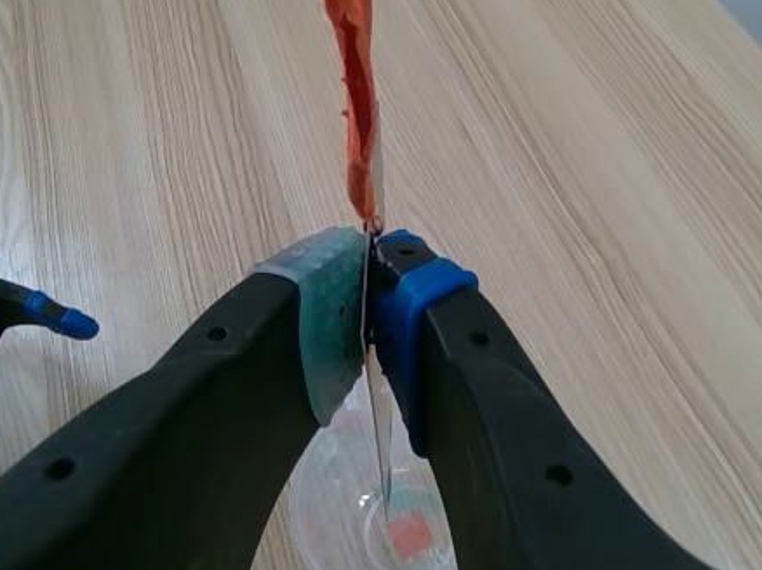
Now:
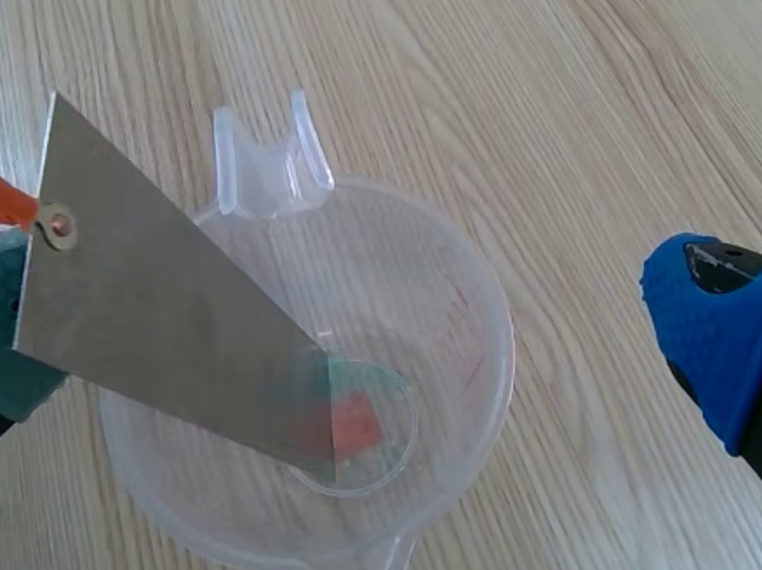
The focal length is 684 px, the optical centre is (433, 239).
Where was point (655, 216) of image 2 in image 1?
[612, 385]
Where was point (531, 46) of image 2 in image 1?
[525, 259]
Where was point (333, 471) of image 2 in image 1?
[402, 564]
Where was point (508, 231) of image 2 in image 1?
hidden
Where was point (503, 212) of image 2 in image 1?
hidden
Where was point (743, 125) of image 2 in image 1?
[672, 317]
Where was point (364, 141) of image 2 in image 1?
hidden
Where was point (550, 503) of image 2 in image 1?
out of view
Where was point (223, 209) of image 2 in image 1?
hidden
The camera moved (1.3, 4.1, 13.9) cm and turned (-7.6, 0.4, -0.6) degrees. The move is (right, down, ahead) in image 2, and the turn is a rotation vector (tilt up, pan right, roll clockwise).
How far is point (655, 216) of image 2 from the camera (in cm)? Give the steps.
In image 1: (612, 385)
Lens distortion: small
With the camera's turn undone = (612, 385) rotated by (7.6, -0.4, 0.6) degrees = (602, 294)
Disparity in y = 294 − 216 = 78 px
Pixels from centre = 294 − 239 = 55 px
Depth = (focal length × move down − pixels from centre × move ahead) ÷ disparity = (684 × 4.1 − 55 × 13.9) ÷ 78 = (2804.4 − 764.5) ÷ 78 = 2039.9 ÷ 78 = 26.2 cm
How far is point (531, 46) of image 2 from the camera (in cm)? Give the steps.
In image 1: (525, 259)
Lens distortion: small
With the camera's turn undone = (525, 259) rotated by (7.6, -0.4, 0.6) degrees = (521, 169)
Disparity in y = 169 − 46 = 123 px
Pixels from centre = 169 − 239 = -70 px
Depth = (focal length × move down − pixels from centre × move ahead) ÷ disparity = (684 × 4.1 − (-70) × 13.9) ÷ 123 = (2804.4 − (-973)) ÷ 123 = 3777.4 ÷ 123 = 30.7 cm
